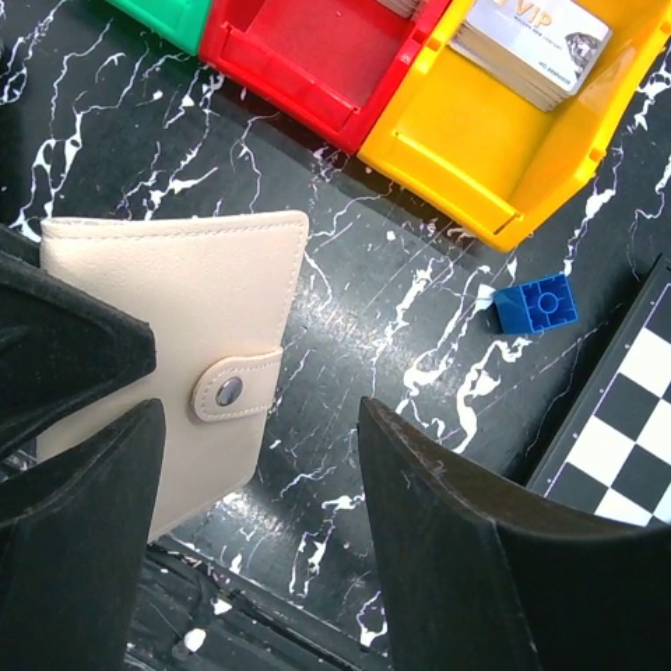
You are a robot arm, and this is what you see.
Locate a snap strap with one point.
(231, 389)
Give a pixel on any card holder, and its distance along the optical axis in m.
(183, 336), 0.14 metres
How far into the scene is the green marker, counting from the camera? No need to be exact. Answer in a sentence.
The camera can't see the green marker from here.
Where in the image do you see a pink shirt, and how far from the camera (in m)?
This photo doesn't show any pink shirt.
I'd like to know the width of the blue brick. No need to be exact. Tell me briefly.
About 0.03 metres, judging by the image.
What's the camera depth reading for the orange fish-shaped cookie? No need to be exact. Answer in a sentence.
No orange fish-shaped cookie in view, so I can't say.
